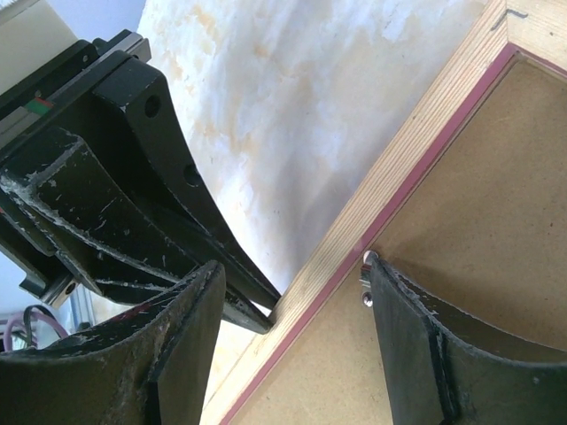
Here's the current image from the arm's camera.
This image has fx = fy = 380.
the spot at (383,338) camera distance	126 millimetres
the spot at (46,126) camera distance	110 millimetres
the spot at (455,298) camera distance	128 millimetres
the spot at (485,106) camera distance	123 millimetres
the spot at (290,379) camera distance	191 millimetres
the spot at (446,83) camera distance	124 millimetres
